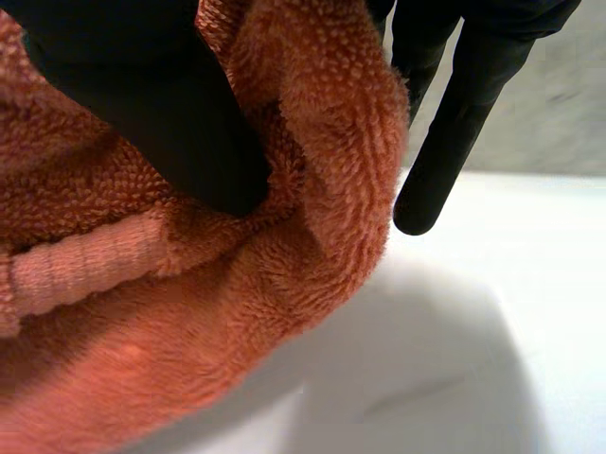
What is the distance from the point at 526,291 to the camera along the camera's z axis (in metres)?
0.190

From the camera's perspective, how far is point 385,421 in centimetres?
11.4

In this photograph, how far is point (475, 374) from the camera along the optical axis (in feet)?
0.438

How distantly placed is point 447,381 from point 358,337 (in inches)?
1.51

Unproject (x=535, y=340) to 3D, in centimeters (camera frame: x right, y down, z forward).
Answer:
(9.7, 4.8, 15.2)

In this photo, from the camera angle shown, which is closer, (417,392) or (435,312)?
(417,392)

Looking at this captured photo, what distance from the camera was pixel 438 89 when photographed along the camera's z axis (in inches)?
21.34

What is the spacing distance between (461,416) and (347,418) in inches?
1.40

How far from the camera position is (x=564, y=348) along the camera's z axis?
14.6 cm

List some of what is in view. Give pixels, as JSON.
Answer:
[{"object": "terry cloth", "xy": [141, 311]}]

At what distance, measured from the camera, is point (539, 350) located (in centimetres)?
14.6

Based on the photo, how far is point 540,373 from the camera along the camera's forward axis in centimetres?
13.4

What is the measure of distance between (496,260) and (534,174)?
0.397m

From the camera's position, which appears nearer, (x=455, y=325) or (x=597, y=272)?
(x=455, y=325)

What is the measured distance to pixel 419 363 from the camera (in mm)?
139

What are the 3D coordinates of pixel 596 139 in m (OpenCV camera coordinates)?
(0.409, -0.117, 0.510)

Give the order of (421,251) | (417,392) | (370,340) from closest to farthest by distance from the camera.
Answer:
(417,392), (370,340), (421,251)

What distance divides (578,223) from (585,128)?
29.8 cm
